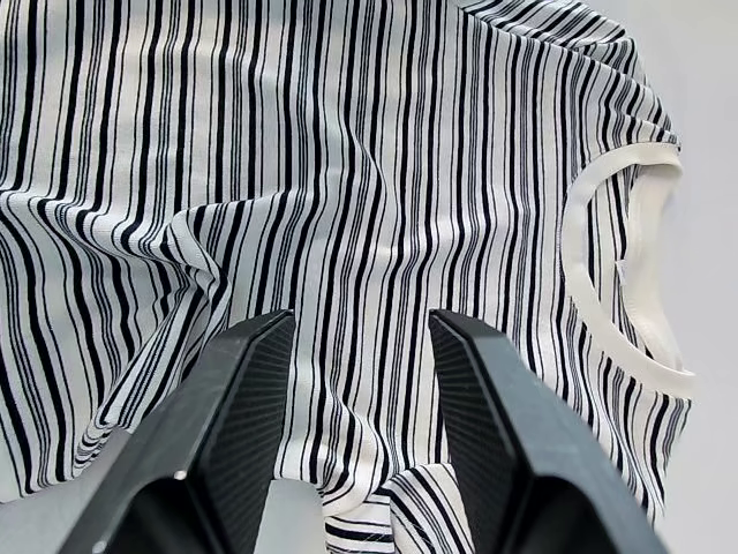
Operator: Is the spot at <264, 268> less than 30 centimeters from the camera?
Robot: Yes.
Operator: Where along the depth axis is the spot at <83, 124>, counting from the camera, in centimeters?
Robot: Roughly 16.8 centimeters.
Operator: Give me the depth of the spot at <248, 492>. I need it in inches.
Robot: Roughly 2.7 inches.
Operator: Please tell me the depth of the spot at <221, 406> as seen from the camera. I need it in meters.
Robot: Roughly 0.060 meters.
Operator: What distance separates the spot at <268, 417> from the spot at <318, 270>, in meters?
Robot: Roughly 0.115 meters.
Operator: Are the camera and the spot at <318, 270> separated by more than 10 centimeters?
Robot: Yes.
